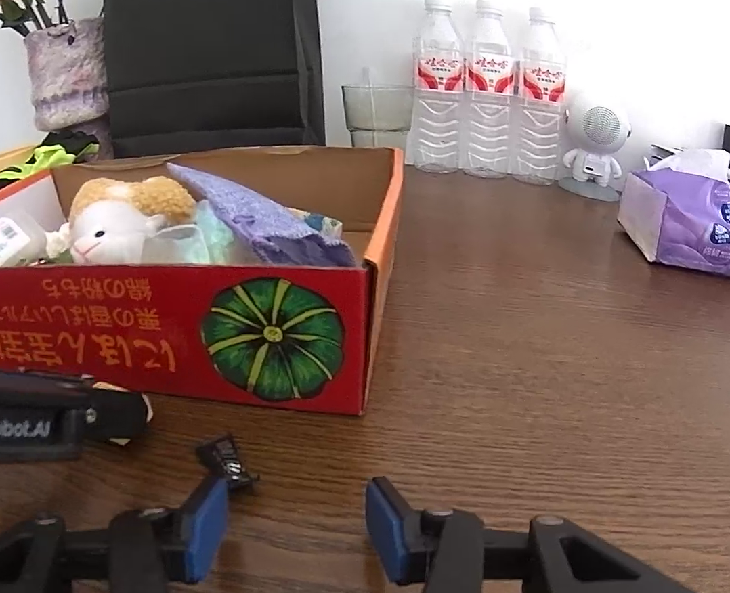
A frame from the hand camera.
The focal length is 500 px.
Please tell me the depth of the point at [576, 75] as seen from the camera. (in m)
0.570 m
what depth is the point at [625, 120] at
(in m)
0.531 m
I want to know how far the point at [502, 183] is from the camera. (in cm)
58.7 cm
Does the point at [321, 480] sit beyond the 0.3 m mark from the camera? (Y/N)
N
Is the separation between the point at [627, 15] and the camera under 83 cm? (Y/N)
Y
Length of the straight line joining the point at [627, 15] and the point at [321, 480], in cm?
66.8 cm
